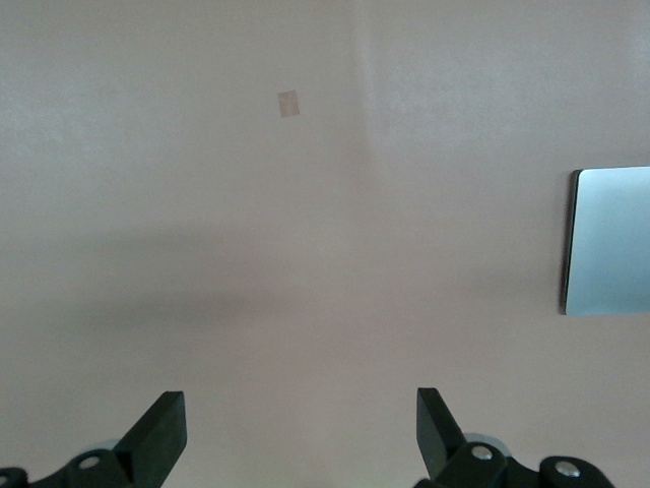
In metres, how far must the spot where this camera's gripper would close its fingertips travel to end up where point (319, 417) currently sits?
0.475

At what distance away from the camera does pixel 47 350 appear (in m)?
0.556

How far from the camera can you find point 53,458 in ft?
1.951

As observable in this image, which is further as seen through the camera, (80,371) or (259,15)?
(80,371)

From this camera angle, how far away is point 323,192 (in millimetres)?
523

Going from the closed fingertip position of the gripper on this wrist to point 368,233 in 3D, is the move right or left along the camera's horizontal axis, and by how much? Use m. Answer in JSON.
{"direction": "right", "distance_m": 0.065}

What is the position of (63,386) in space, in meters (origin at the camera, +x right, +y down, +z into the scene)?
(-0.387, 0.202, 0.570)

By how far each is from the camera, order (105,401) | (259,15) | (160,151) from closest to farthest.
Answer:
1. (259,15)
2. (160,151)
3. (105,401)

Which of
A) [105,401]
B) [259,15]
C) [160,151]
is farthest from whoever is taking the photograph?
[105,401]

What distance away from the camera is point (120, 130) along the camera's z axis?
19.49 inches

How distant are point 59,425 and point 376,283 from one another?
517 millimetres

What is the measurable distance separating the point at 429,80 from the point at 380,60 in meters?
0.067

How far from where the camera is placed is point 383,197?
1.731 feet

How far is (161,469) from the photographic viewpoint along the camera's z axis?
126 millimetres

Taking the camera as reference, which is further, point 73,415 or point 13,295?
point 73,415

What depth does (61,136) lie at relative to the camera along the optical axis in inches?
19.44

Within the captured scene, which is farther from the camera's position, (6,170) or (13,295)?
(13,295)

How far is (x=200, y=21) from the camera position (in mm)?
471

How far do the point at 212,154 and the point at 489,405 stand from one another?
0.548 metres

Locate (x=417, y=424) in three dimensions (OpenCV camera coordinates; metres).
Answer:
(0.034, 0.067, 0.149)

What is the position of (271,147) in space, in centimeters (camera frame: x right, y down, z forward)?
(-7.3, -12.9, 50.7)

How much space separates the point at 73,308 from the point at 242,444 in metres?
0.318

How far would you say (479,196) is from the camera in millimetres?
533

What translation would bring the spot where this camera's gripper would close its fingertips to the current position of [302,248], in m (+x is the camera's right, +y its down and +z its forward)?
(-0.025, -0.062, 0.374)

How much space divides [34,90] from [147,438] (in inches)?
21.19

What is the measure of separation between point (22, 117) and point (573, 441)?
0.919m

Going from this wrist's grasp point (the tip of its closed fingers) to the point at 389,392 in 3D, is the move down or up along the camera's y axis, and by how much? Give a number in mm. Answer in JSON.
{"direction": "down", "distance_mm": 156}
